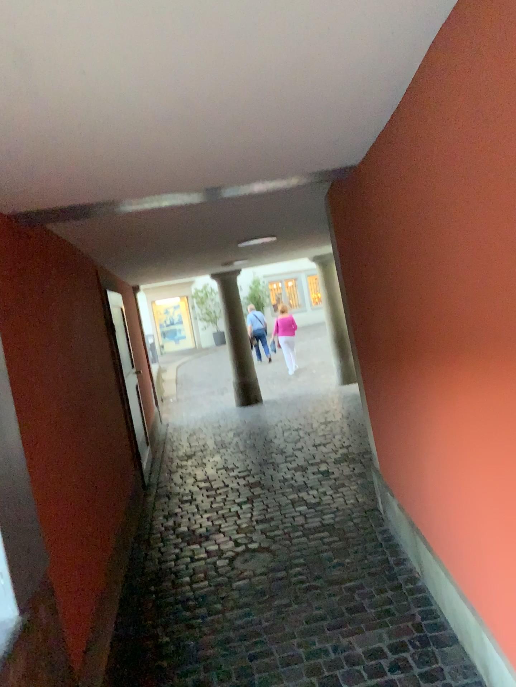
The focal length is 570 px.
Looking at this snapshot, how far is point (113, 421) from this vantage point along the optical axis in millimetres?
4285

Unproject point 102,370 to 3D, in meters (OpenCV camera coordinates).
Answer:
(-1.15, 0.25, 4.25)

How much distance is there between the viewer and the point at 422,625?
2367mm

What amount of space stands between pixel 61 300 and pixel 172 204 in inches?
31.2

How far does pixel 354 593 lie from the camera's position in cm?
270

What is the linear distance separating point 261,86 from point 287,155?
0.82 meters

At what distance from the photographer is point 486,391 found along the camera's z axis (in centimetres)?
149

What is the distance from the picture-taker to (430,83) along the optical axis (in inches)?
55.3

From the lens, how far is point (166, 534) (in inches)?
150

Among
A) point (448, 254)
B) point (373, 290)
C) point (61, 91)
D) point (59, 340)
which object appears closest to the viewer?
point (61, 91)

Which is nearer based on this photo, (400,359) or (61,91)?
(61,91)

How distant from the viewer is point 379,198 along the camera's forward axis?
2.26 metres

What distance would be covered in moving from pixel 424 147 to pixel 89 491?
7.89 ft

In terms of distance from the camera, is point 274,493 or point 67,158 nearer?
point 67,158

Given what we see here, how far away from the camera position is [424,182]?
5.35 ft

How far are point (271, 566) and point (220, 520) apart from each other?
0.87 m

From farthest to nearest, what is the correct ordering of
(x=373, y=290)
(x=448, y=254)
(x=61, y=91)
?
1. (x=373, y=290)
2. (x=448, y=254)
3. (x=61, y=91)

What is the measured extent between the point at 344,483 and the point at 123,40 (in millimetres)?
3722

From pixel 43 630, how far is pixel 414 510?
1.69 metres

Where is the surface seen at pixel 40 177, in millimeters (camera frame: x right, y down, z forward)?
(-721, -530, 1911)

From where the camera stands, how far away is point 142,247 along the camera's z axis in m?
4.59

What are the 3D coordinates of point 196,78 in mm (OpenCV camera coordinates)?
(-138, -587, 1302)

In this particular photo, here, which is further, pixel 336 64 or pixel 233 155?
pixel 233 155
